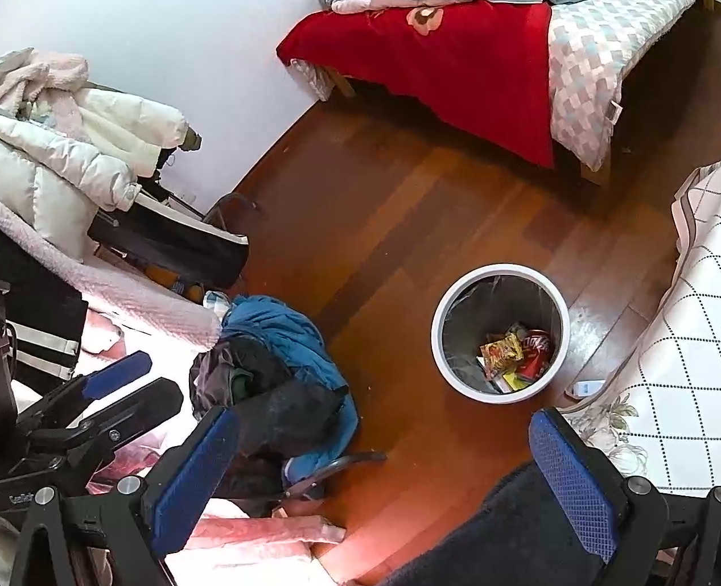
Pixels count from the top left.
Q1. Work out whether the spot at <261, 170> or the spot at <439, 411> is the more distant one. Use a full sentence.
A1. Between the spot at <261, 170> and the spot at <439, 411>, the one lying at greater depth is the spot at <261, 170>.

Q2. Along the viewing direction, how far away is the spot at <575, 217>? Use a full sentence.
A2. Measured from the camera, the spot at <575, 217> is 81 cm away.

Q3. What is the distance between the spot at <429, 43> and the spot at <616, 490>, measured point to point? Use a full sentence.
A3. distance from the spot at <429, 43> to the spot at <616, 490> is roughly 105 cm

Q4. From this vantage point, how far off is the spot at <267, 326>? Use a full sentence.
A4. The camera's distance to the spot at <267, 326> comes out to 92 cm.

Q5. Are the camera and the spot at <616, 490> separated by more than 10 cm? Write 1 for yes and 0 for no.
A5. 0

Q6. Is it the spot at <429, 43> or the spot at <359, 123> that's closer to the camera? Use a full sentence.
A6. Depth-wise, of the spot at <429, 43> and the spot at <359, 123>, the nearer is the spot at <429, 43>.

